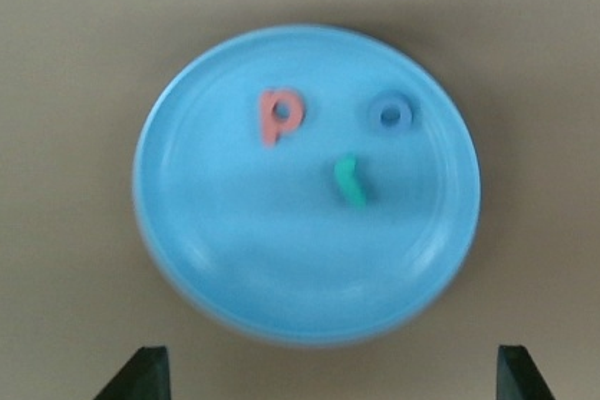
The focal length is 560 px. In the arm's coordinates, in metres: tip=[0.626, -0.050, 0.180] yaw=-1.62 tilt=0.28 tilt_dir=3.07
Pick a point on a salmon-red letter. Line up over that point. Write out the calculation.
Salmon-red letter: at (279, 118)
Going straight down, the gripper lands at: (353, 146)
Offset right in the image ~ -0.043 m
Offset up in the image ~ 0.018 m
Image right, in the arm's axes = (cos(yaw), sin(yaw)) = (cos(-1.62), sin(-1.62)) = (-0.049, -0.999)
Image up, in the arm's axes = (-sin(yaw), cos(yaw)) = (0.999, -0.049)
Move = offset right * image right + offset up * image up = -0.043 * (-0.049, -0.999) + 0.018 * (0.999, -0.049) = (0.020, 0.042) m
New position = tip + move = (0.626, -0.050) + (0.020, 0.042) = (0.646, -0.008) m
Length of the move = sqrt(0.020**2 + 0.042**2) = 0.047 m
Lined up already (within 0.02 m)? 0.047 >= 0.02, so no
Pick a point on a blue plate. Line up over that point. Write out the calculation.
Blue plate: at (251, 243)
Going straight down, the gripper lands at: (353, 146)
Offset right in the image ~ -0.066 m
Offset up in the image ~ -0.062 m
Image right, in the arm's axes = (cos(yaw), sin(yaw)) = (cos(-1.62), sin(-1.62)) = (-0.049, -0.999)
Image up, in the arm's axes = (-sin(yaw), cos(yaw)) = (0.999, -0.049)
Move = offset right * image right + offset up * image up = -0.066 * (-0.049, -0.999) + (-0.062) * (0.999, -0.049) = (-0.059, 0.069) m
New position = tip + move = (0.626, -0.050) + (-0.059, 0.069) = (0.567, 0.019) m
Length of the move = sqrt((-0.059)**2 + 0.069**2) = 0.091 m
Lined up already (within 0.02 m)? 0.091 >= 0.02, so no
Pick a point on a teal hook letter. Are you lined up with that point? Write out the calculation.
Teal hook letter: at (352, 182)
Going straight down, the gripper lands at: (353, 146)
Offset right in the image ~ -0.002 m
Offset up in the image ~ -0.021 m
Image right, in the arm's axes = (cos(yaw), sin(yaw)) = (cos(-1.62), sin(-1.62)) = (-0.049, -0.999)
Image up, in the arm's axes = (-sin(yaw), cos(yaw)) = (0.999, -0.049)
Move = offset right * image right + offset up * image up = -0.002 * (-0.049, -0.999) + (-0.021) * (0.999, -0.049) = (-0.021, 0.003) m
New position = tip + move = (0.626, -0.050) + (-0.021, 0.003) = (0.605, -0.047) m
Length of the move = sqrt((-0.021)**2 + 0.003**2) = 0.021 m
Lined up (within 0.02 m)? 0.021 >= 0.02, so no
